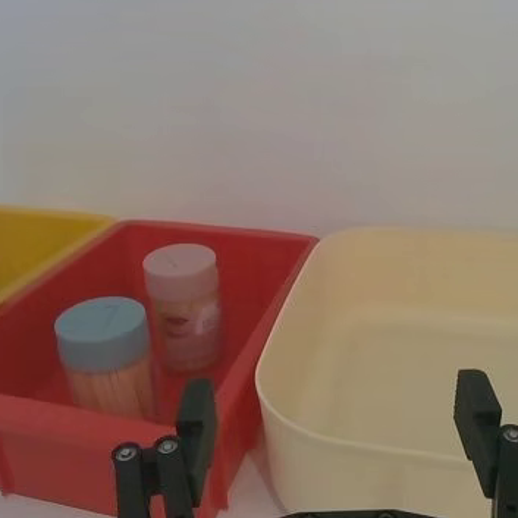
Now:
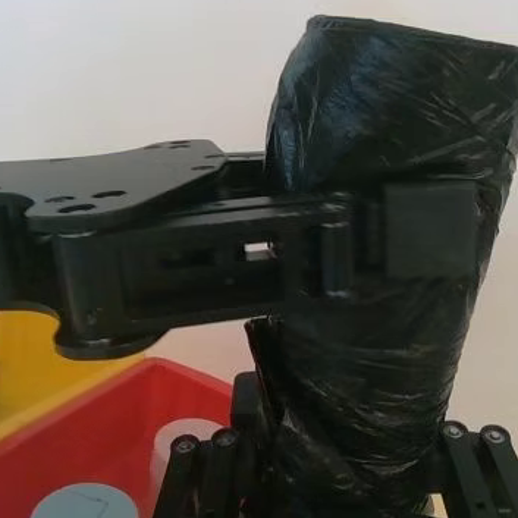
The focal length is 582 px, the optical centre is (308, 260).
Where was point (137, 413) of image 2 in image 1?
[126, 270]
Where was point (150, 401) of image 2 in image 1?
[134, 258]
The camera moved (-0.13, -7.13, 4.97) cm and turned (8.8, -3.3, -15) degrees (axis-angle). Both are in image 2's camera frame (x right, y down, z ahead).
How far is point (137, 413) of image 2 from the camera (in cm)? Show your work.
In image 1: (126, 270)
Lens distortion: small
Corrected for the turn = (126, 270) rotated by (-8.8, 3.3, 15) degrees = (153, 315)
Shift in y = 315 - 413 = -98 px
Pixels from centre = 315 - 260 = 55 px
Depth = (focal length * move down - pixels from centre * move ahead) / shift = (582 * (-7.13) - 55 * 4.97) / (-98) = (-4149.66 - 273.35) / (-98) = -4423.01 / (-98) = 45.1 cm
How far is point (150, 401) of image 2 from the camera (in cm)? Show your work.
In image 1: (134, 258)
Lens distortion: small
Corrected for the turn = (134, 258) rotated by (-8.8, 3.3, 15) degrees = (164, 306)
Shift in y = 306 - 401 = -95 px
Pixels from centre = 306 - 260 = 46 px
Depth = (focal length * move down - pixels from centre * move ahead) / shift = (582 * (-7.13) - 46 * 4.97) / (-95) = (-4149.66 - 228.62) / (-95) = -4378.28 / (-95) = 46.1 cm
